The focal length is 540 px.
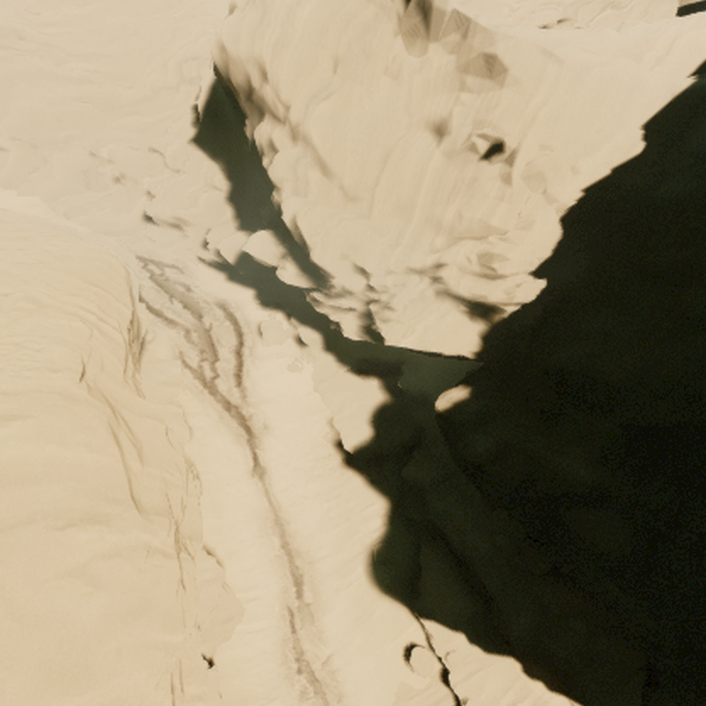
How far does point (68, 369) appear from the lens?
13.7m

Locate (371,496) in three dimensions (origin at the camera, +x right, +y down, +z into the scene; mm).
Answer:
(757, 6173, 25137)

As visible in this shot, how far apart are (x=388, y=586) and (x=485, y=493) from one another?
5.65 metres

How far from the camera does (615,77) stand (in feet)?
57.2

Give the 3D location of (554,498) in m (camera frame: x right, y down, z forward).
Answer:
(6.56, 4.61, 18.92)

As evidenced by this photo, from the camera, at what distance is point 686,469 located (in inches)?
627

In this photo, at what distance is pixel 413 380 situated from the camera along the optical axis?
27912mm

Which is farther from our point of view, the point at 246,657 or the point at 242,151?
the point at 242,151

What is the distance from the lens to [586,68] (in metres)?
17.3

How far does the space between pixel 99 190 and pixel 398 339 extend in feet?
74.0

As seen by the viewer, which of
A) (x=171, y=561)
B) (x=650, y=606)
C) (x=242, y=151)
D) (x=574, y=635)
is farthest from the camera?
(x=242, y=151)

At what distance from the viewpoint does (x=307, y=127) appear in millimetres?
21365

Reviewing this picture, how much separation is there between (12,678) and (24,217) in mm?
15996

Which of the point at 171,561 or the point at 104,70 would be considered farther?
the point at 104,70

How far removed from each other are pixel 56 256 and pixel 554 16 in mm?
22196

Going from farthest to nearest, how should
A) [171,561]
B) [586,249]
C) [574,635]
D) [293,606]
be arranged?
[293,606]
[574,635]
[586,249]
[171,561]

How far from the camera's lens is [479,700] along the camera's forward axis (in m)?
20.6

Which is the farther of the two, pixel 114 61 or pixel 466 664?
pixel 114 61

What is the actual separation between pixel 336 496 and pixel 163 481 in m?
11.2

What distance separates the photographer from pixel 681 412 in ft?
51.4

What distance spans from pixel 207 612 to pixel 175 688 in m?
6.42

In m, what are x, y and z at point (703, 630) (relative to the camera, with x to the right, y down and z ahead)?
(8.73, 6.79, 15.06)

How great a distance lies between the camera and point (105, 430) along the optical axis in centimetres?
1376
